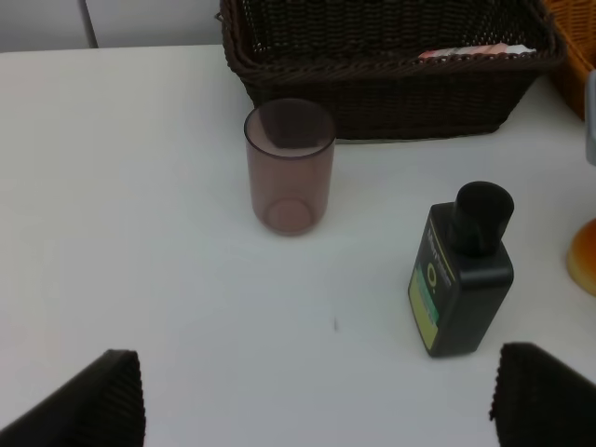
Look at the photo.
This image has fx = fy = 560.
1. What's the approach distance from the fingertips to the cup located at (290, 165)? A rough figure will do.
I'd say 29 cm.
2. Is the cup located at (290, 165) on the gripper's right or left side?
Left.
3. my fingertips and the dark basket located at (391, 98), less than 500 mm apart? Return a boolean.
true
